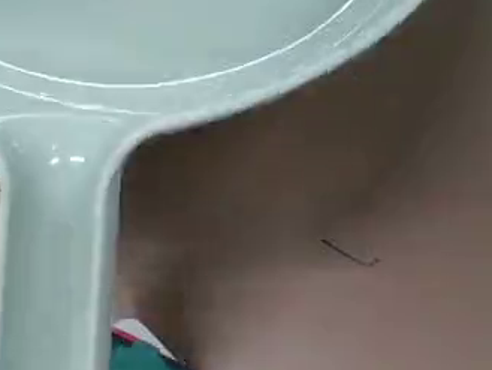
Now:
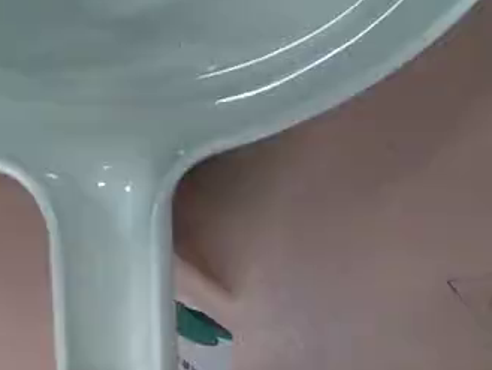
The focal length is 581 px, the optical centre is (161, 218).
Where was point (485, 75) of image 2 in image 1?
out of view
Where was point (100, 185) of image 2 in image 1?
moved
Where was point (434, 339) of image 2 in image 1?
out of view
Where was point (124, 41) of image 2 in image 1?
out of view
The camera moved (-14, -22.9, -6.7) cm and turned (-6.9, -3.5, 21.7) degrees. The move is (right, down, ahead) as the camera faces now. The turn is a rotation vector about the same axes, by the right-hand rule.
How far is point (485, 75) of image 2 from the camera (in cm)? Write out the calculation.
Same point in image 1: out of view, so can't triangulate
Depth by eye ≈ 18.7 cm
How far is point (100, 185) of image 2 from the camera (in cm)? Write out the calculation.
Same point in image 1: it moved, so can't triangulate
Depth by eye ≈ 13.5 cm
